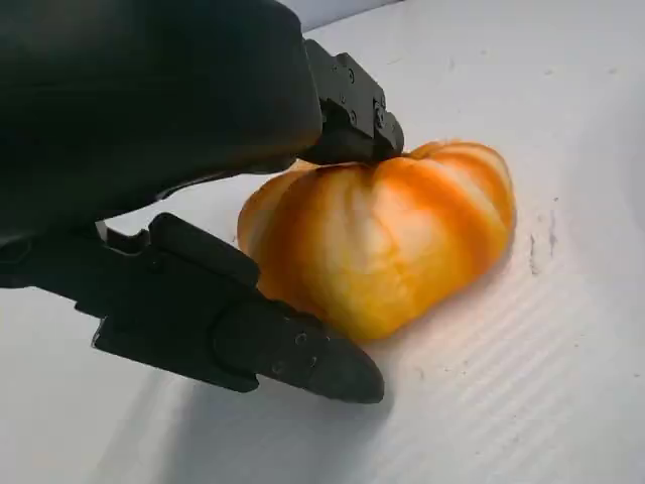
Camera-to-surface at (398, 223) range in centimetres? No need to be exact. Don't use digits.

Twelve centimetres.

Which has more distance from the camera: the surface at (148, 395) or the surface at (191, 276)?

The surface at (148, 395).

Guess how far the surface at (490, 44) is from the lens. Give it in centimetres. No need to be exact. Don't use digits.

Twenty-seven centimetres.

